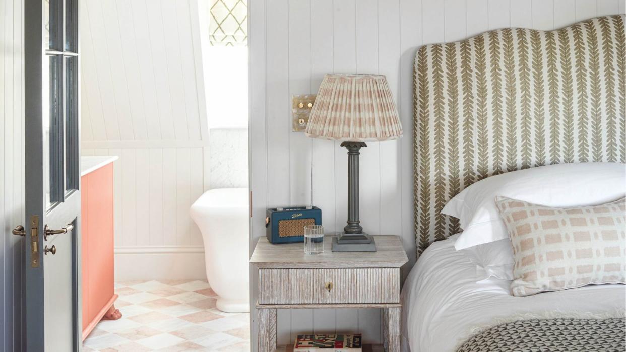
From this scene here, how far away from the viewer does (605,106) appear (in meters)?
2.38

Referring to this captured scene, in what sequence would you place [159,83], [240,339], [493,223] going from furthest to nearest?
[159,83] > [240,339] > [493,223]

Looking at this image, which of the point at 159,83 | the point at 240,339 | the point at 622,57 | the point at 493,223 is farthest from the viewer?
the point at 159,83

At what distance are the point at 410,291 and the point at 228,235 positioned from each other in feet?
4.61

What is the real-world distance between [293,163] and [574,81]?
3.74 feet

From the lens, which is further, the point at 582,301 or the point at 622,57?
the point at 622,57

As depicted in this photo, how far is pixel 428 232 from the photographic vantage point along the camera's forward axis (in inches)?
97.7

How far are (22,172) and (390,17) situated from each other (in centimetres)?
150

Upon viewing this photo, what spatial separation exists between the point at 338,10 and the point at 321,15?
7 centimetres

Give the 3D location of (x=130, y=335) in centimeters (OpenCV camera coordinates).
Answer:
(-96, 84, 326)

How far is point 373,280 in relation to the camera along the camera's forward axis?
2.15 metres

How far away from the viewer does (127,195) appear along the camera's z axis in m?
4.22

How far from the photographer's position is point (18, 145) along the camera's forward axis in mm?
2090

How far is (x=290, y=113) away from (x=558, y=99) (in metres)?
1.05

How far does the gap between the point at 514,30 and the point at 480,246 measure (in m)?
0.90

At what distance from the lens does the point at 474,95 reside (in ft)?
7.89

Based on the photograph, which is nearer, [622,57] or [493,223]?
[493,223]

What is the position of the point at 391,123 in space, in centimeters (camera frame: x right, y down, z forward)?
(27, -18, 216)

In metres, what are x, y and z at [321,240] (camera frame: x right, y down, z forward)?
(0.03, 0.24, 2.26)

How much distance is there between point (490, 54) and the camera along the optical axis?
2398 mm

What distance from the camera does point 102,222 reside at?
335 cm

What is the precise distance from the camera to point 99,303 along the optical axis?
3311mm

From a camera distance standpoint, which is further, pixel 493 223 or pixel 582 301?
pixel 493 223
